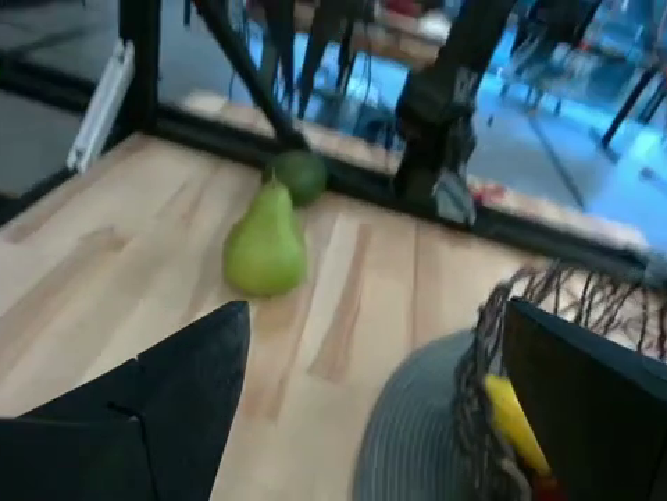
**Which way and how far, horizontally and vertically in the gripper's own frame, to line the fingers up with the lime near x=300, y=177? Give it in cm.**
6.0cm to the left / 4.8cm down

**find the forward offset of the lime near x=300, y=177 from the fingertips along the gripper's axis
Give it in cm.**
40.1cm

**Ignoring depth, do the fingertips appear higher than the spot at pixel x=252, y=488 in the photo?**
yes

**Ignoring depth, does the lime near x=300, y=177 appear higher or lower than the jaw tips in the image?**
higher

